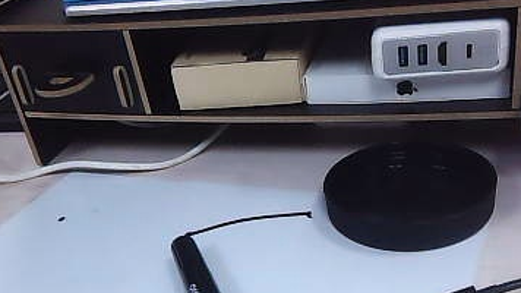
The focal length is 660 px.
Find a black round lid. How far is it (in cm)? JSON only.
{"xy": [395, 195], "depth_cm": 39.0}
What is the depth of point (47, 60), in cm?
46.7
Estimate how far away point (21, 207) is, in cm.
47.3
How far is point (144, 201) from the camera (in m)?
0.45
